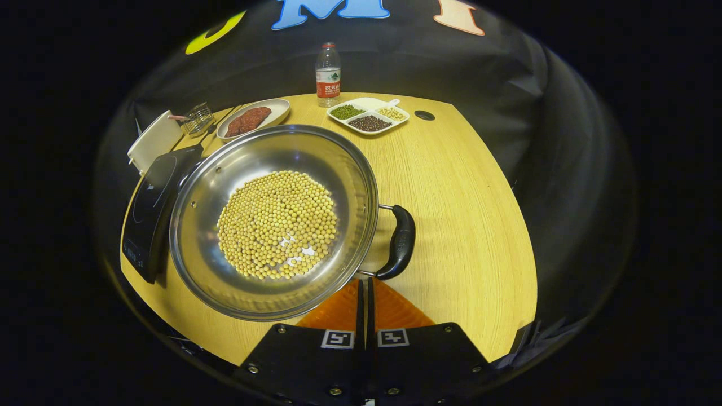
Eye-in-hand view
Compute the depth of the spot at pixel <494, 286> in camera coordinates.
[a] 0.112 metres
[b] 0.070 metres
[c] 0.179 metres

[c]

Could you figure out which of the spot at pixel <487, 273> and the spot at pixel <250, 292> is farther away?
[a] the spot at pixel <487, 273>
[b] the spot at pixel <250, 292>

[a]

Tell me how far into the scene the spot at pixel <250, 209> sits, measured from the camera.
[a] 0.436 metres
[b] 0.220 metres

[b]

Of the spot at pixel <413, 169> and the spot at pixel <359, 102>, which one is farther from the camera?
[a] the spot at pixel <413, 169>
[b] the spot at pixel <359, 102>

[b]

